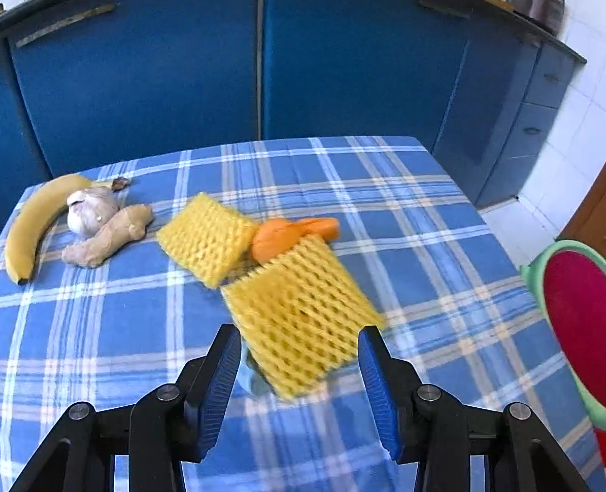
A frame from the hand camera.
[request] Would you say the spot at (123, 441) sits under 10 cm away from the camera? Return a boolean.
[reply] true
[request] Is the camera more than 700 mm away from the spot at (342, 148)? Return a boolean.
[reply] false
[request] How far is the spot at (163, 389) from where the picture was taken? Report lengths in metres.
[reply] About 0.075 m from the camera.
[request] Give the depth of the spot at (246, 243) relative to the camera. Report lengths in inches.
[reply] 7.9 in or so.
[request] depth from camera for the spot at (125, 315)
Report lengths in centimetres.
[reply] About 20.0 cm from the camera.
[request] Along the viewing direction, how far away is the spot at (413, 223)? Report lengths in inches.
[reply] Somewhere near 11.0 in.
